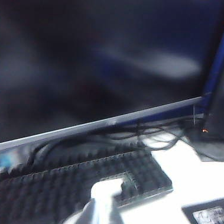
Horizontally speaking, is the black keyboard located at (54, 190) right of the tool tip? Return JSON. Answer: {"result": false}
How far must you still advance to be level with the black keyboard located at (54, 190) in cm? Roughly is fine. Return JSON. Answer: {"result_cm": 26}
